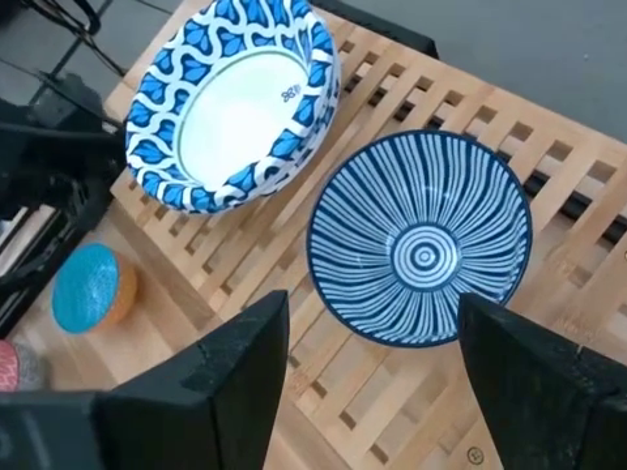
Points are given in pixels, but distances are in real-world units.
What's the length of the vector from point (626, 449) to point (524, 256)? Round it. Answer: Approximately 17 cm
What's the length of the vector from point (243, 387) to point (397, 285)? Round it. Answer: Approximately 21 cm
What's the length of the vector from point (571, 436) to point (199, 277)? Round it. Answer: Approximately 32 cm
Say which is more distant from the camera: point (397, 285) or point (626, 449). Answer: Point (397, 285)
